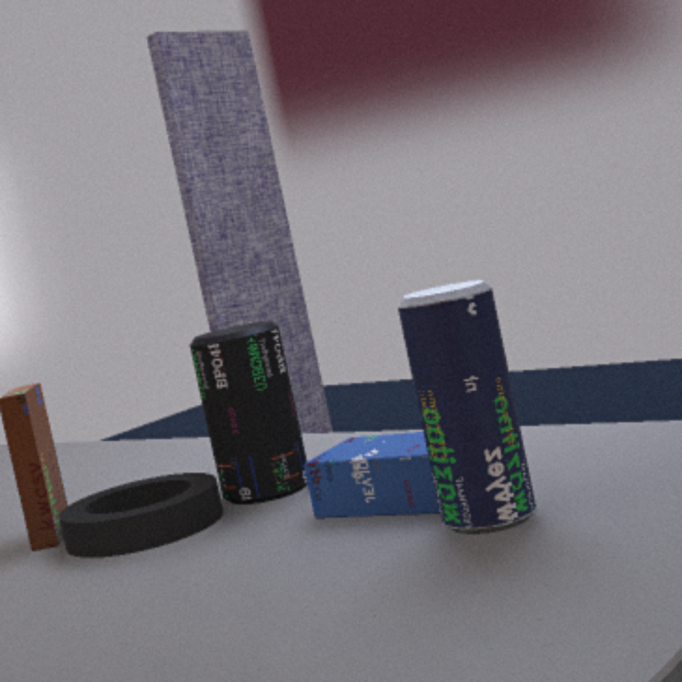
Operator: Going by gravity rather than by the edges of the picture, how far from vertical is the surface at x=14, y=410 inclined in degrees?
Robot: 0
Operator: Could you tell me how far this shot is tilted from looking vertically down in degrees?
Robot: 84
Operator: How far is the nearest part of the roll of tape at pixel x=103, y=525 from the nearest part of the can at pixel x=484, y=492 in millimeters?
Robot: 178
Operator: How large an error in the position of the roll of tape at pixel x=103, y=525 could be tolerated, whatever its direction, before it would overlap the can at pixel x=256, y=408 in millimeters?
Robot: 6
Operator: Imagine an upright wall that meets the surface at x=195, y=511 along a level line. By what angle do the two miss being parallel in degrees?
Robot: 0
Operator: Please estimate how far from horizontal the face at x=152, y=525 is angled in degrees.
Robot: 90
